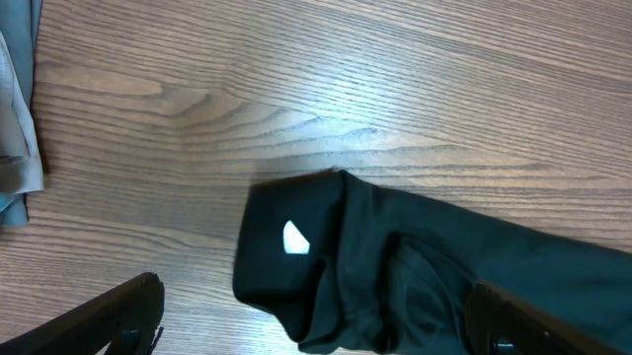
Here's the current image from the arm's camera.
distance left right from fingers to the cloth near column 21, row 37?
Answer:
Left: 22.2 cm
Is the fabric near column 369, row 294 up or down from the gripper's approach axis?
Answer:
Down
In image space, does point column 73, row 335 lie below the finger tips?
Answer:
Yes
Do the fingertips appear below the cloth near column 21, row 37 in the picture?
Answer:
Yes
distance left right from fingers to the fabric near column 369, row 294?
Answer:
Right: 5.2 cm
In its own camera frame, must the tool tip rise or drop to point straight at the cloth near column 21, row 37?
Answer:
Up
